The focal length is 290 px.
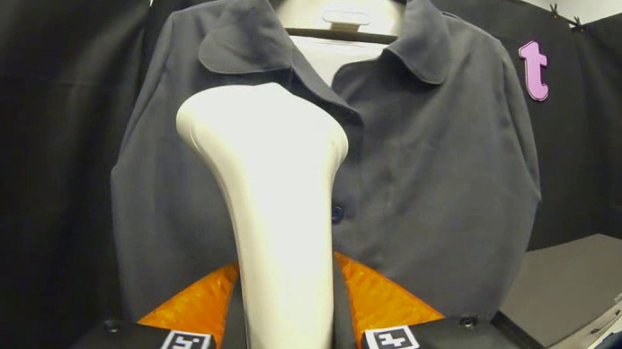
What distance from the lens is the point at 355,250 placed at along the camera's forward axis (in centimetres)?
26.2

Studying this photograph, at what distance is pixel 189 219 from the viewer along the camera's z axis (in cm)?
25.1

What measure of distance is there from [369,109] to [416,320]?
0.715 ft

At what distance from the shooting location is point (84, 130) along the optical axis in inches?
28.13

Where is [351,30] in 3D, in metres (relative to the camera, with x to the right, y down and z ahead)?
(0.046, -0.174, 0.275)

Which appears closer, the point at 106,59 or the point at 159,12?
the point at 106,59

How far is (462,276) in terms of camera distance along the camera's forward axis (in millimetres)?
267

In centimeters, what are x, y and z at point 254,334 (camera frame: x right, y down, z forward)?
(-1.9, 7.0, 9.4)

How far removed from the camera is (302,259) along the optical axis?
10.8cm

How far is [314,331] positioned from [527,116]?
0.334 metres

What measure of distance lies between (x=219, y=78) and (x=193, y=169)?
0.331 ft

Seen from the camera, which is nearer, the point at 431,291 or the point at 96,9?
the point at 431,291

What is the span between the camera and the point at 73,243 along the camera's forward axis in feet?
2.164

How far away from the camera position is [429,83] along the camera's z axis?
0.858ft

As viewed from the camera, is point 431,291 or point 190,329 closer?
point 190,329

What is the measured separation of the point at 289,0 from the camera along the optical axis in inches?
11.16

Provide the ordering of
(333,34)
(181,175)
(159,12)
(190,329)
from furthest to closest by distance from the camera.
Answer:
(159,12)
(333,34)
(181,175)
(190,329)

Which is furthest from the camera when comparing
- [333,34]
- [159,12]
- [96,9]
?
[159,12]

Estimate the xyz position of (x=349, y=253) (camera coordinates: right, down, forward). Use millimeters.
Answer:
(35, 84, 261)

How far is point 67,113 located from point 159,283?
75.2 centimetres

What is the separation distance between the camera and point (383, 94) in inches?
10.32

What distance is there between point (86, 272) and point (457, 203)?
102.4 cm

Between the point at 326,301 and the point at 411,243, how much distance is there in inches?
7.45
